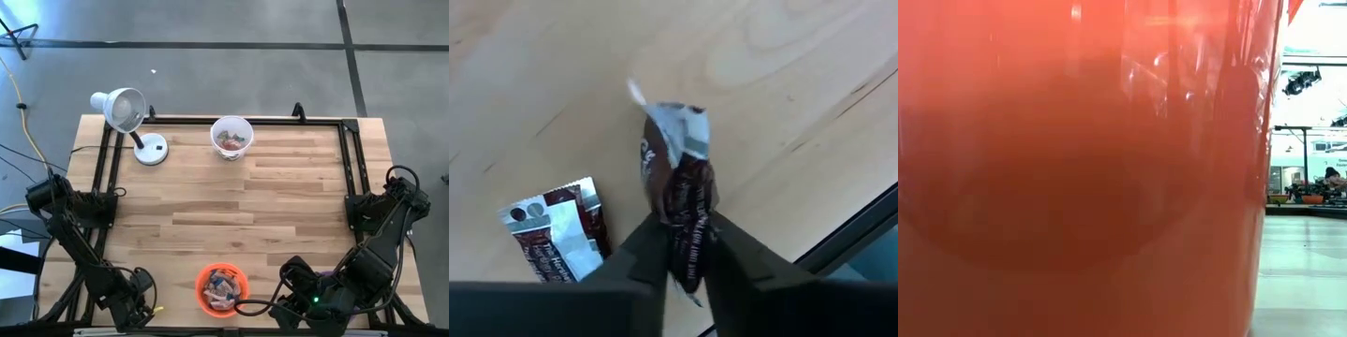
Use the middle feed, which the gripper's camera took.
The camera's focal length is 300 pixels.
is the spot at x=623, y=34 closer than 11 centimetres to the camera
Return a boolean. True
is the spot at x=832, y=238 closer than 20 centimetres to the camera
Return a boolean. True
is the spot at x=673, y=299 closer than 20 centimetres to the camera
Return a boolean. True
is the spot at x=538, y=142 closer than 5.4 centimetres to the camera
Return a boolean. False
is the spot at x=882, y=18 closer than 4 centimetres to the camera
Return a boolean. False
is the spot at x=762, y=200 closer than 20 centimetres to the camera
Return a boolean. True
